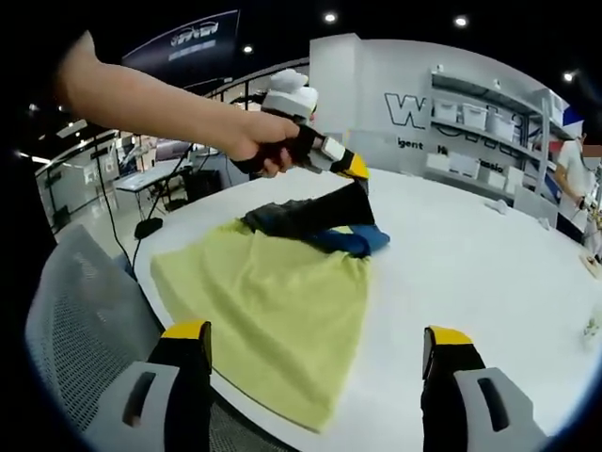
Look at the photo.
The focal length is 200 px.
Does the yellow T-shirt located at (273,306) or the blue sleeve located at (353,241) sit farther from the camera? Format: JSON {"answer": "blue sleeve"}
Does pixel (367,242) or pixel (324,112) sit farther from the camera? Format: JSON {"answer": "pixel (324,112)"}
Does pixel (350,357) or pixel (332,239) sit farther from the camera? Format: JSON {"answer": "pixel (332,239)"}
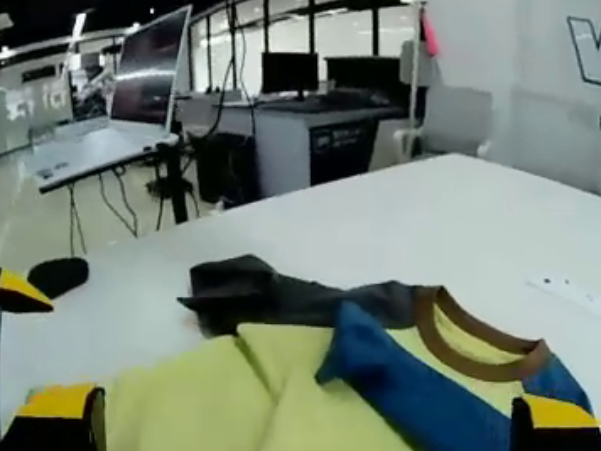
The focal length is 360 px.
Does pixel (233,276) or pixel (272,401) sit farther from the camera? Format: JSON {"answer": "pixel (233,276)"}
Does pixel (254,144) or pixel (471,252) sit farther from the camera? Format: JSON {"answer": "pixel (254,144)"}
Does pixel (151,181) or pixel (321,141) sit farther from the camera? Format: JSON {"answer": "pixel (151,181)"}
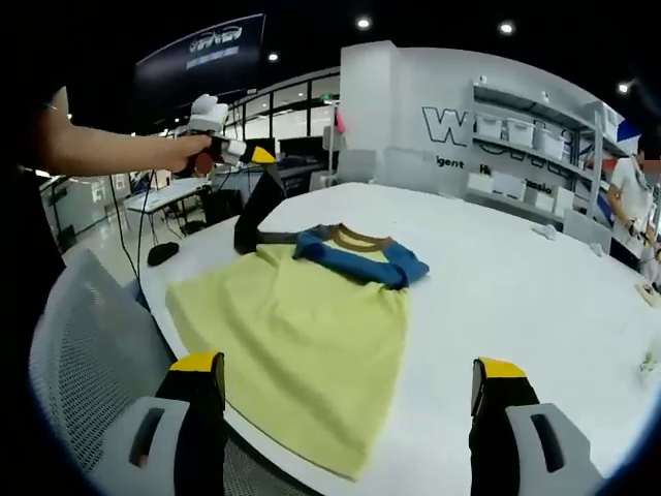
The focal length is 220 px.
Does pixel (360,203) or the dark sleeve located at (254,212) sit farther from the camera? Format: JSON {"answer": "pixel (360,203)"}
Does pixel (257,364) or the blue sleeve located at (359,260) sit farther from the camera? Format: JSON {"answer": "blue sleeve located at (359,260)"}
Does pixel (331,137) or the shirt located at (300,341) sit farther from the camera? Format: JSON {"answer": "pixel (331,137)"}
